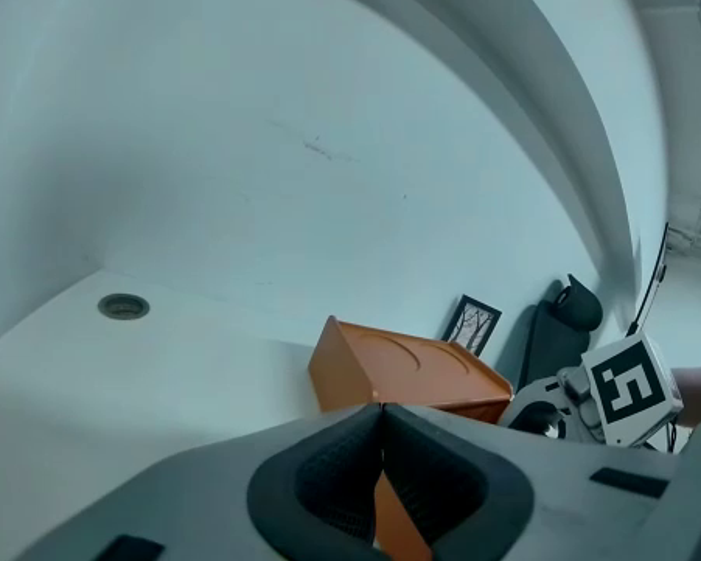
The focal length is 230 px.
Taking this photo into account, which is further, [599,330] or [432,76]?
[599,330]

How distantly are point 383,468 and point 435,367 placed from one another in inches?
8.77

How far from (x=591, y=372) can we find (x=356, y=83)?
1.683 ft

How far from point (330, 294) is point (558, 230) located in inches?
33.26

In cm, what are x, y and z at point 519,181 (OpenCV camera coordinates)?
(45.5, -28.2, 52.0)

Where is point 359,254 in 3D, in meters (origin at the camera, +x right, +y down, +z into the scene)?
(0.017, -0.050, 0.441)

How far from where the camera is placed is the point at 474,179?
0.471m

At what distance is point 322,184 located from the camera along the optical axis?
381 millimetres

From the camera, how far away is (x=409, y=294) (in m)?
0.510

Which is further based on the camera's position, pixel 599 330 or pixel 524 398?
pixel 599 330

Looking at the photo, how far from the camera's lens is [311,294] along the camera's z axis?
435mm

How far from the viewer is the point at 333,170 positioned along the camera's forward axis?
37.9 centimetres

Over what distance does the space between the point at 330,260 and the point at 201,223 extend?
0.222 meters

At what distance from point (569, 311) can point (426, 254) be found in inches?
28.83

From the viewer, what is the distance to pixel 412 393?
0.213 m

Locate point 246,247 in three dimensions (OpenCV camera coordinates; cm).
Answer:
(-17.0, -5.4, 37.4)

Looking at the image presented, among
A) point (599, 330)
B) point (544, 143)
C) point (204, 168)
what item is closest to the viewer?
point (204, 168)

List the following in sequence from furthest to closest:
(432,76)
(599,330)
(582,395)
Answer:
(599,330), (432,76), (582,395)

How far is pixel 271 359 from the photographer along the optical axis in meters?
0.308

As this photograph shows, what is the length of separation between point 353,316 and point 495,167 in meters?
0.493

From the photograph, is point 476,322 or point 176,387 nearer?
point 176,387

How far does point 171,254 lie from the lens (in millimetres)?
336

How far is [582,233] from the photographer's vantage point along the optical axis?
2.412ft
